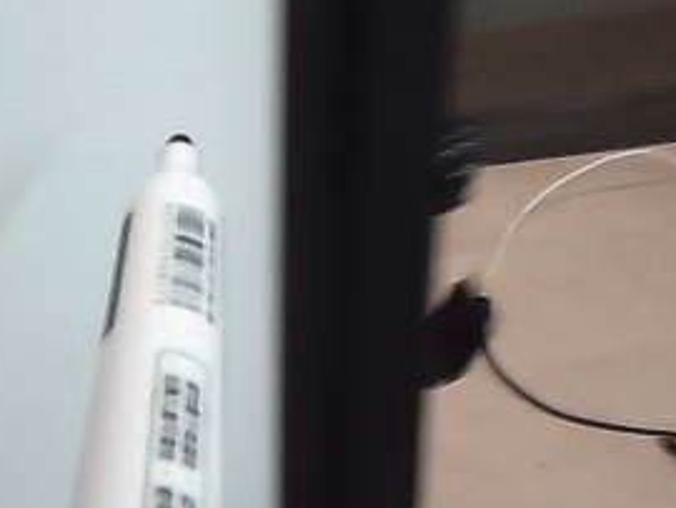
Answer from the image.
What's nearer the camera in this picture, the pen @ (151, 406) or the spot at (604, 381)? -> It looks like the pen @ (151, 406) is nearer.
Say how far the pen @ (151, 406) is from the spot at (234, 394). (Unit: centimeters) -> 18.7 centimeters
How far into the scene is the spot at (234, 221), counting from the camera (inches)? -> 10.7 inches from the camera.
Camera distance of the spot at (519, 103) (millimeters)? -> Depth: 2508 millimeters.
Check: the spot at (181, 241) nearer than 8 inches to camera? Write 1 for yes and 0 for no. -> 1
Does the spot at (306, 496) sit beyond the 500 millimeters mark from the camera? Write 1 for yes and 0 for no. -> 0
